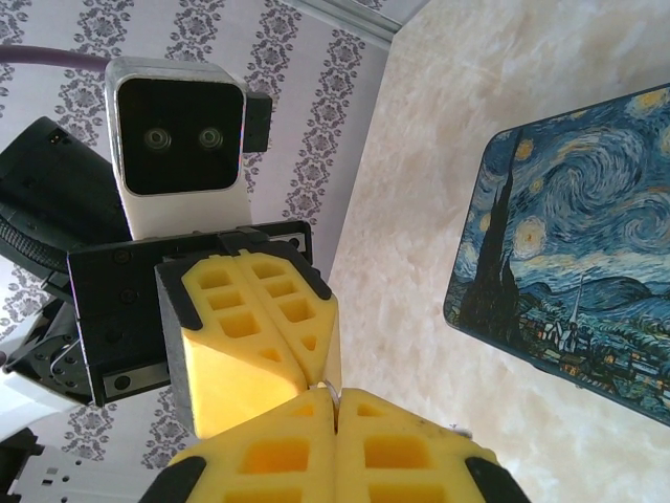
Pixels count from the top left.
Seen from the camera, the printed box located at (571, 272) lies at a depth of 0.187 meters.
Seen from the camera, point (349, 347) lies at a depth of 0.593 meters.
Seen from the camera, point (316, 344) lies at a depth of 0.115 meters.
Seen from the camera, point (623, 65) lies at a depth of 0.277 meters.
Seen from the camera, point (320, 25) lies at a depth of 0.778 meters.
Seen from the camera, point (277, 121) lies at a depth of 0.771 meters.
